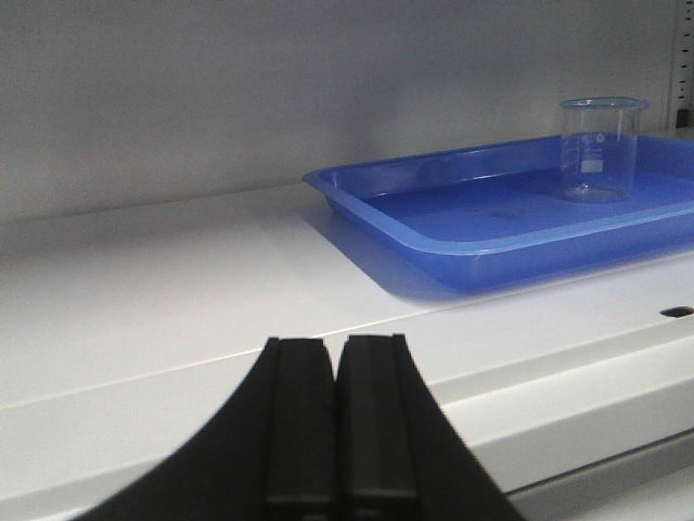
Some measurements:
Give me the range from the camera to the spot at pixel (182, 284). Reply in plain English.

12.8 inches, roughly.

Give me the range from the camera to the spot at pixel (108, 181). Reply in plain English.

21.2 inches, roughly.

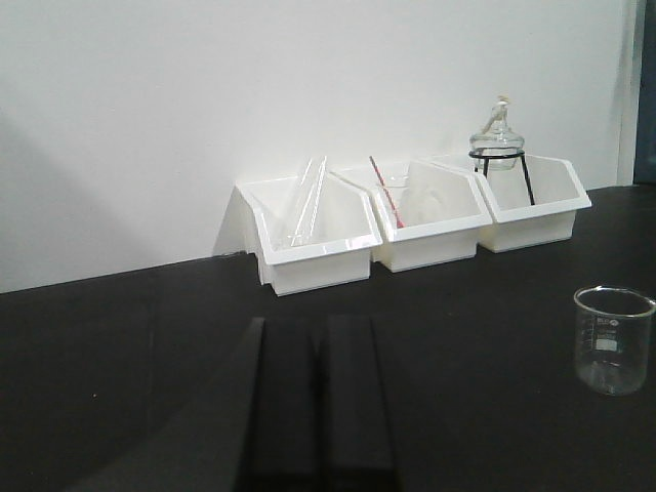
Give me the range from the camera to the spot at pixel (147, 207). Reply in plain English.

30.5 inches, roughly.

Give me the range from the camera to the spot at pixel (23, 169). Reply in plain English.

28.1 inches, roughly.

